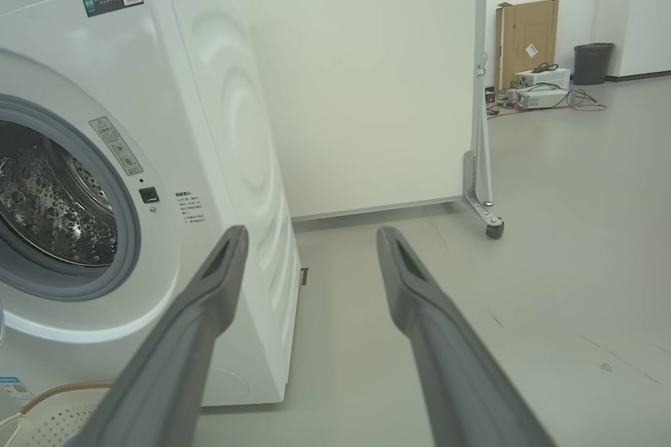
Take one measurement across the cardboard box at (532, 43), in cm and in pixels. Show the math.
Physical span ≈ 43.9 cm
Edge pixels: (495, 43), (555, 44)
Apparent span = √((555 - 495)² + (44 - 43)²) = 60 px
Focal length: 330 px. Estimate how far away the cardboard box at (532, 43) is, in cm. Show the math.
Depth = focal length × physical span / apparent span = 330 × 43.9 / 60 = 241.4 cm
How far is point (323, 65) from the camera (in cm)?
91.2
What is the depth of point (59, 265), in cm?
56.5
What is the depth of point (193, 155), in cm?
39.3
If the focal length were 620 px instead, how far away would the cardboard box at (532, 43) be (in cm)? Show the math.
Depth = focal length × physical span / apparent span = 620 × 43.9 / 60 = 453.6 cm
